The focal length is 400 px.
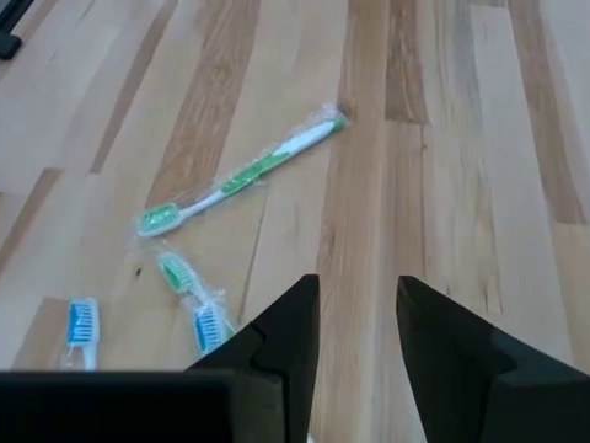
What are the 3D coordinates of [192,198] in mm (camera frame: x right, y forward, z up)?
(-77, 309, 17)

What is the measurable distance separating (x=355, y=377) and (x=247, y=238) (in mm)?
121

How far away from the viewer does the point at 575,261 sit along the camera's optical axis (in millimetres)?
280

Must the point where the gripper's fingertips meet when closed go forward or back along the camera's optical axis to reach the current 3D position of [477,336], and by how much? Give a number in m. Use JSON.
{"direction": "back", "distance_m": 0.041}

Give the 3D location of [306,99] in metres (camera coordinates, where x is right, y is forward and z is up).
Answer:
(0.011, 0.357, 0.109)

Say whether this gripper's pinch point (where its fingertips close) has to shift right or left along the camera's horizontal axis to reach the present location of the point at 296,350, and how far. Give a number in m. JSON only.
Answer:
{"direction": "left", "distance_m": 0.017}

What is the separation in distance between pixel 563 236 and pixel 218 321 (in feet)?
0.852

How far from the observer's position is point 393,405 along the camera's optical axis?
237 mm

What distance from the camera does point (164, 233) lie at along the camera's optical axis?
295 mm

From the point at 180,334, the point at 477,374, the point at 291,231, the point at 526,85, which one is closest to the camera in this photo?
the point at 477,374

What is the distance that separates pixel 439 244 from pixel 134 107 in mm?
278

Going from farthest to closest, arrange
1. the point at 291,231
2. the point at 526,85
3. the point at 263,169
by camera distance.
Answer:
the point at 526,85
the point at 263,169
the point at 291,231

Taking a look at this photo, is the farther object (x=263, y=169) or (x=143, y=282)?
(x=263, y=169)

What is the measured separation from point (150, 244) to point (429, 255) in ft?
0.658

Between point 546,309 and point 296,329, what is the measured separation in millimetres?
260

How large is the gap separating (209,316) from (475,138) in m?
0.260

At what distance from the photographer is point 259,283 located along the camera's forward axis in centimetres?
27.6

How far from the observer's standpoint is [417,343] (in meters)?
0.085

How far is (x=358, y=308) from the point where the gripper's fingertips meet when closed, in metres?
0.165

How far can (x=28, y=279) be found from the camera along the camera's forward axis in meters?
0.279

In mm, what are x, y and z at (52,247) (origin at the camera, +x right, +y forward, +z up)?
(-170, 290, -19)

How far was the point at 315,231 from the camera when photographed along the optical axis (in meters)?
0.294

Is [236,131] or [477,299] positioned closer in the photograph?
[477,299]

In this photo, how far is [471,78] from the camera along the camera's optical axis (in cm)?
37.1

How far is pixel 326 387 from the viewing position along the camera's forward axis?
0.799ft

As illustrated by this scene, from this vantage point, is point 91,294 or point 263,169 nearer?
point 91,294

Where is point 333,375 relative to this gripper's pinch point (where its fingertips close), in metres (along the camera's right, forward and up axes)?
(0.006, 0.138, -0.077)
